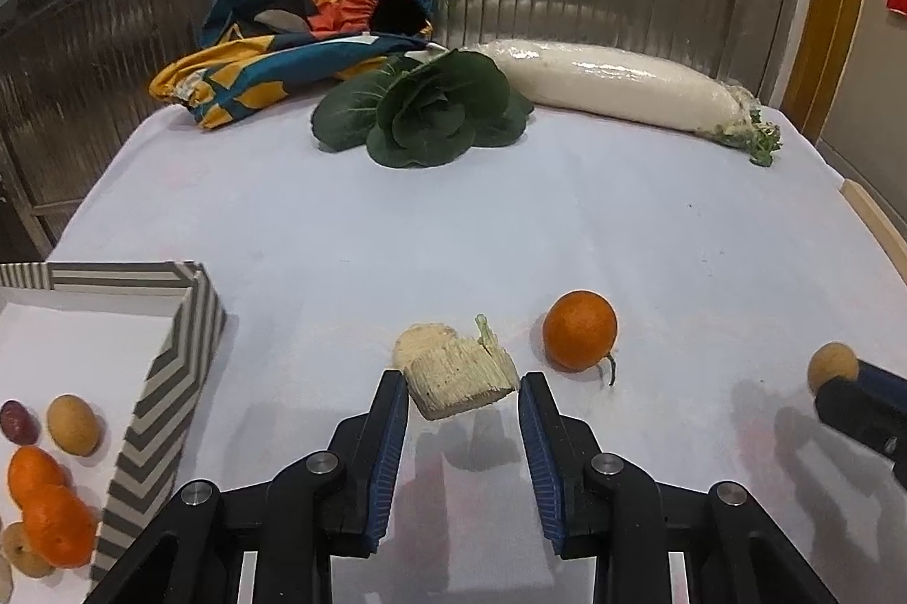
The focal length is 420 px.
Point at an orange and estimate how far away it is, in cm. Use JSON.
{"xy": [578, 328], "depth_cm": 15.8}
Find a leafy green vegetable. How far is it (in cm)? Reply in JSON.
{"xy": [426, 114], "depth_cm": 30.0}
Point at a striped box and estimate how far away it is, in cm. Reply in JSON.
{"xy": [140, 485], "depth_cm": 10.0}
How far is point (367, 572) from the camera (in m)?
0.114
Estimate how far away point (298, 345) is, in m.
0.177
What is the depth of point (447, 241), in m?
0.229
